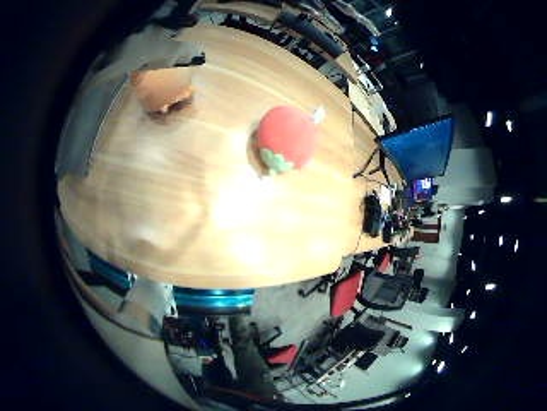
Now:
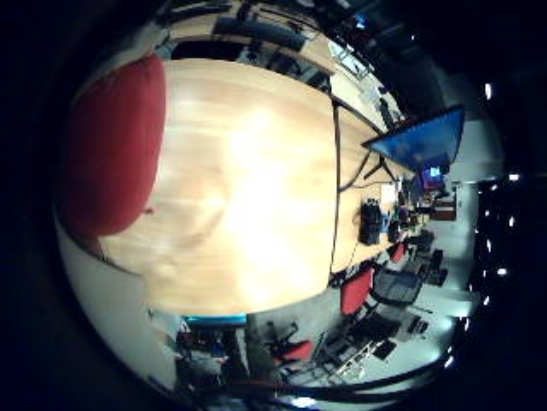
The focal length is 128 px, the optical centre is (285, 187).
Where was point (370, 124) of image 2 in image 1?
[374, 132]
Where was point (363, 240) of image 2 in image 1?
[367, 228]
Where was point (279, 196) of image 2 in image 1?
[314, 158]
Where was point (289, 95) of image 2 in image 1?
[324, 87]
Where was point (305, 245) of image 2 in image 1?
[328, 211]
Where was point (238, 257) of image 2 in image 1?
[273, 207]
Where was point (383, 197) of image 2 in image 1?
[382, 197]
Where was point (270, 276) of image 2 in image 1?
[298, 238]
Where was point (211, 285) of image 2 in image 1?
[233, 239]
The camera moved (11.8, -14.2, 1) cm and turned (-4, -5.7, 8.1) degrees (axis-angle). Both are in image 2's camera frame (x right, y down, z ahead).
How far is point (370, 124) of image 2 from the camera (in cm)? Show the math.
In image 1: (374, 132)
Lens distortion: too large to triangulate
Estimated depth ≈ 65.7 cm
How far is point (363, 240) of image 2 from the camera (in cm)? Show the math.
In image 1: (367, 228)
Lens distortion: too large to triangulate
Estimated depth ≈ 51.1 cm
